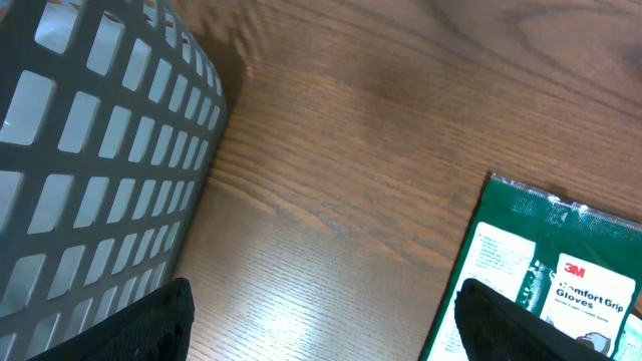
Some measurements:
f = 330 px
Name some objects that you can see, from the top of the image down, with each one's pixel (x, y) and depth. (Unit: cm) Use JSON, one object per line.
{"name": "gray plastic basket", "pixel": [113, 114], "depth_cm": 15.6}
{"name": "green glove package", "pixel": [575, 267], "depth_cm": 27.4}

